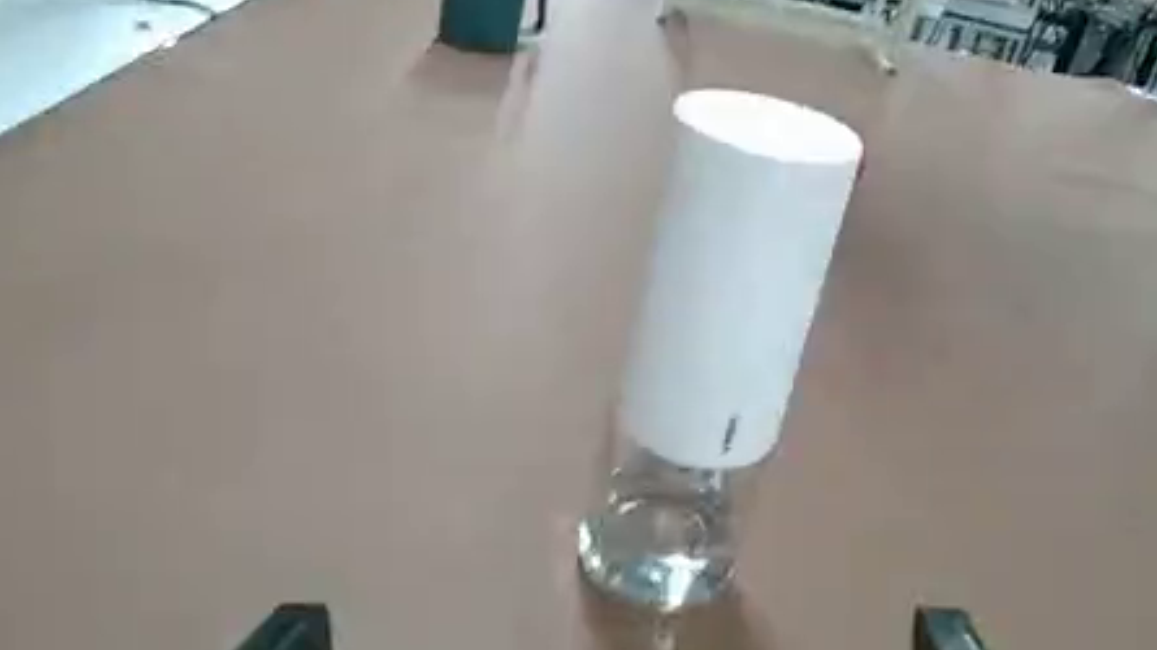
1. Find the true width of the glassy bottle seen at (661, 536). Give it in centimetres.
Looks like 5.6 centimetres.
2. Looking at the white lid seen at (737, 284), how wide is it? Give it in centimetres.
Around 5.5 centimetres, I'd say.
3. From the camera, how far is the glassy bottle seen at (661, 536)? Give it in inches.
14.0 inches or so.
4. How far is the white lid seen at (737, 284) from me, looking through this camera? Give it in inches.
About 12.3 inches from the camera.
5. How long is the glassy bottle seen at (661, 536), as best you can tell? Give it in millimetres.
It's about 186 millimetres long.
